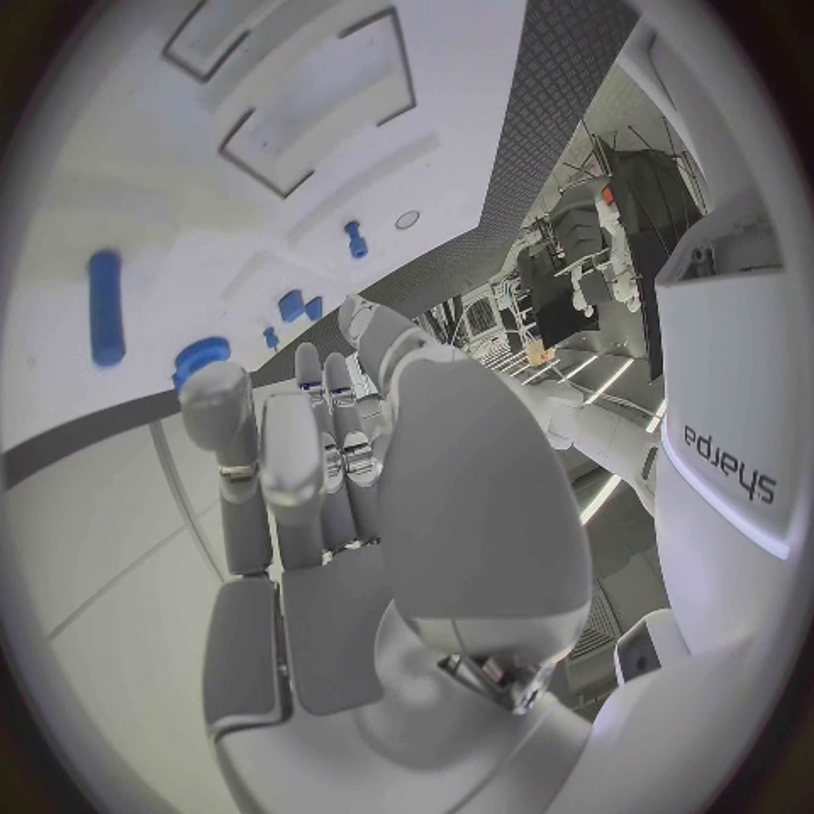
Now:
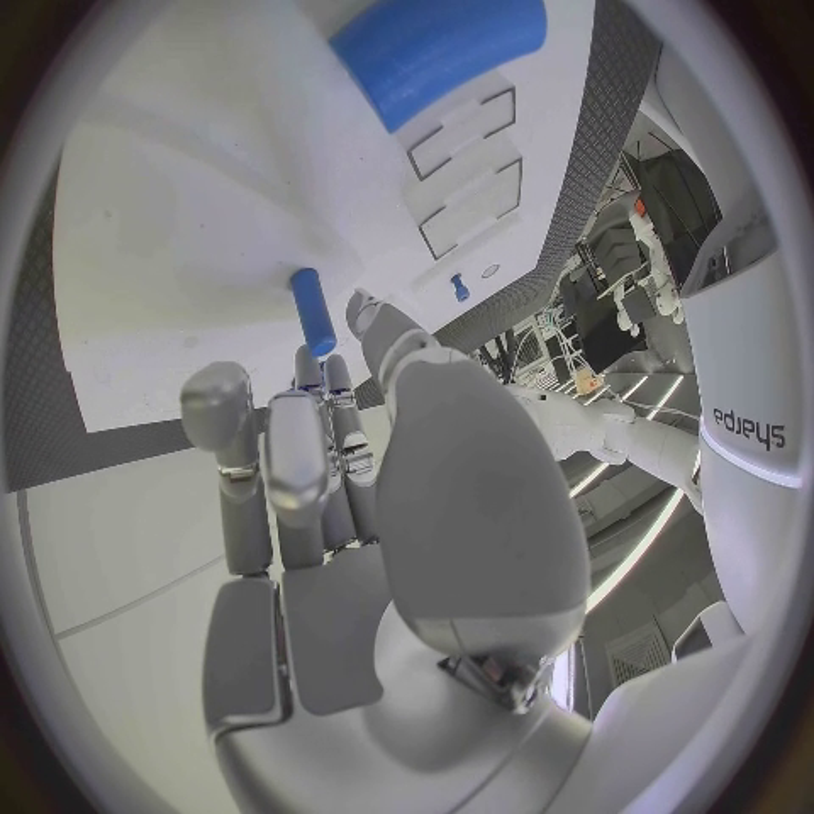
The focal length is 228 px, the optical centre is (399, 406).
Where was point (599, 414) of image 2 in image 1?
[545, 397]
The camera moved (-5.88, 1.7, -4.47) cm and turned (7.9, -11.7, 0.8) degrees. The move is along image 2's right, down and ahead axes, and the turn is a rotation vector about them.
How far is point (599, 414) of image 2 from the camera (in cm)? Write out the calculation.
Same point in image 1: (545, 397)
Lens distortion: too large to triangulate
Estimated depth ≈ 39.3 cm
